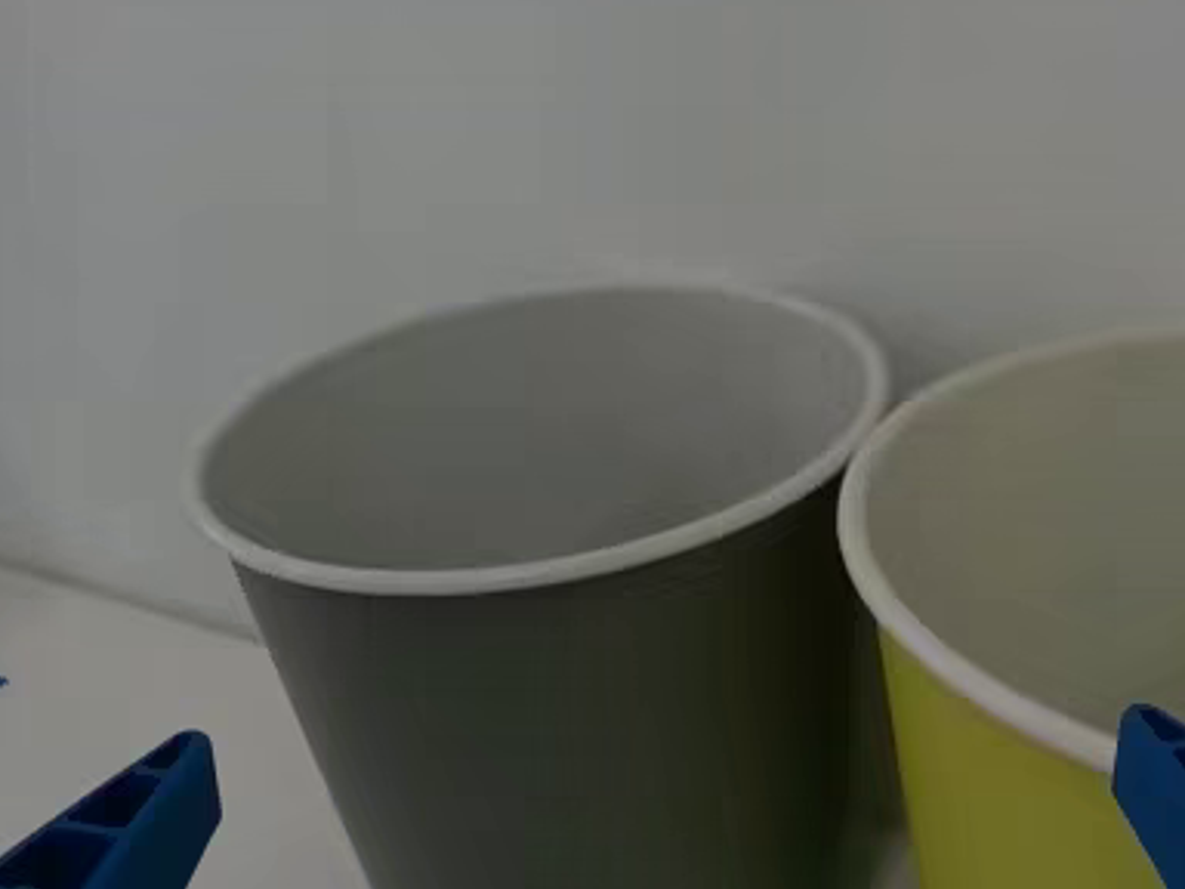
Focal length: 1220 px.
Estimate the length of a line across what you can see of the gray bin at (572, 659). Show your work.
Actual span ≈ 17.0 cm
Edge pixels: (285, 680), (848, 725)
Apparent span = √((848 - 285)² + (725 - 680)²) = 565 px
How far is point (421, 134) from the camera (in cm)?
48.1
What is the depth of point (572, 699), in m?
0.293
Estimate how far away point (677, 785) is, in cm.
32.0
